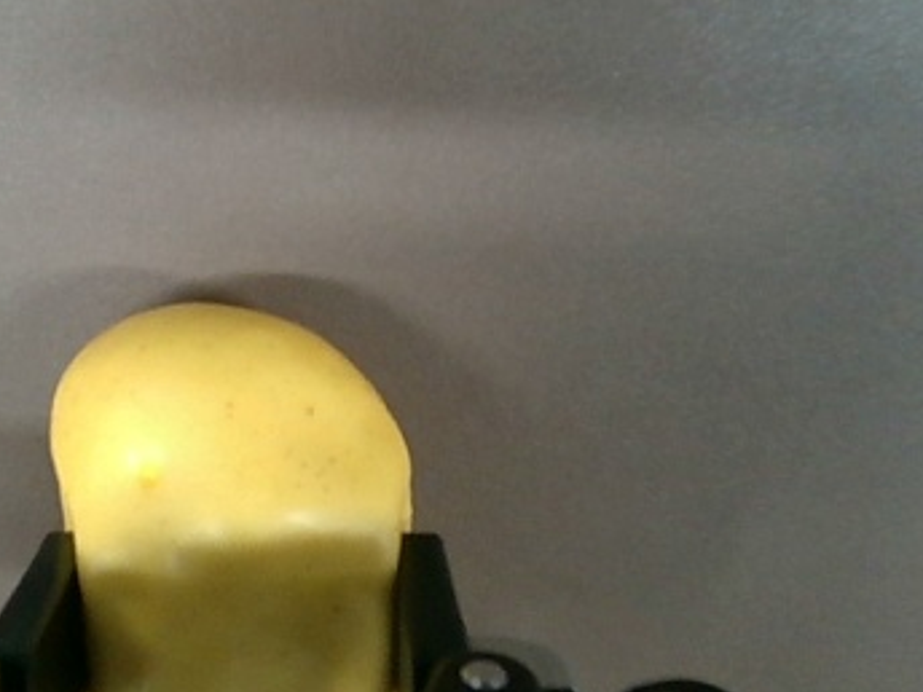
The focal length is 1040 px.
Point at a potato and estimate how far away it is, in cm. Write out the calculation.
Location: (229, 459)
Edge pixels: (81, 588), (393, 588)
Span in the image = 393 - 81 = 312 px
Real span ≈ 4.1 cm
Depth = focal length · real span / span in the image = 1040 · 4.1 / 312 = 13.7 cm
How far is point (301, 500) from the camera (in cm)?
12.9
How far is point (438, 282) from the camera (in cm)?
15.8
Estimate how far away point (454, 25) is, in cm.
14.8
